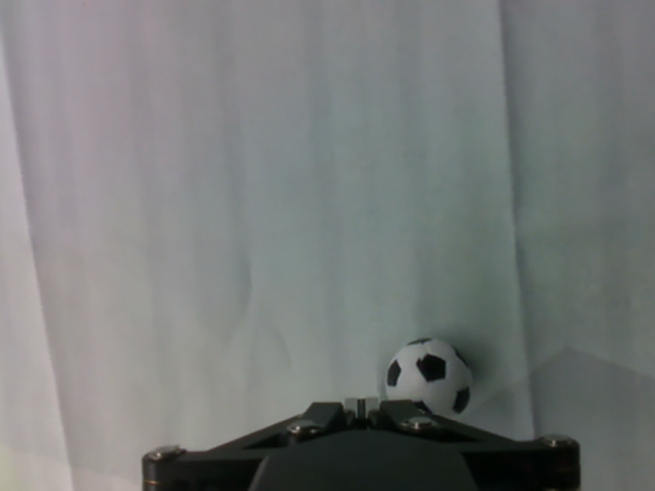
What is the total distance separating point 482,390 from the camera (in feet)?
0.855

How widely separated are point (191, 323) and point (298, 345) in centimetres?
4.9

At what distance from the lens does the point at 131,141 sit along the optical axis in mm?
278

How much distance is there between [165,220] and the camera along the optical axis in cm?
27.9

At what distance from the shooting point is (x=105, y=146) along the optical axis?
0.280m

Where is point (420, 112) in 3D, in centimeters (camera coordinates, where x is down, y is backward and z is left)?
(-5.5, -25.3, -3.9)

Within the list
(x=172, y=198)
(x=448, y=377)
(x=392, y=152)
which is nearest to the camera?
(x=448, y=377)

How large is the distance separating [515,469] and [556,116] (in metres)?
0.170

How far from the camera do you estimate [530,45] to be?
242mm

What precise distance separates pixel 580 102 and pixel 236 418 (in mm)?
200

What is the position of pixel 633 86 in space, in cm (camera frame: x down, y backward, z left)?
(-6.3, -23.7, -12.1)

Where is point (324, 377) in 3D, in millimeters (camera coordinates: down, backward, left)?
(58, -273, 1)

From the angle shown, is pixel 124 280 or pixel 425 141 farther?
pixel 124 280

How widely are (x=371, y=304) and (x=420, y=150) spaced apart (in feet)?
0.227

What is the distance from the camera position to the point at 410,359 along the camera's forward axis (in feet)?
0.793

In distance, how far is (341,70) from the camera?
25.7 cm

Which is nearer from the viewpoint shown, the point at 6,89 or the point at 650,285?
the point at 650,285

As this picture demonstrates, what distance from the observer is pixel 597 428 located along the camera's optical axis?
0.832ft

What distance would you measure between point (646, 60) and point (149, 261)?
0.736 ft

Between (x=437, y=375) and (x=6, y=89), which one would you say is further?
(x=6, y=89)

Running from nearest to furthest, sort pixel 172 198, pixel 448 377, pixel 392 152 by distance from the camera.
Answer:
pixel 448 377, pixel 392 152, pixel 172 198

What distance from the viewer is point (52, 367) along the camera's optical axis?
0.971 ft

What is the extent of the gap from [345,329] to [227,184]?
81mm
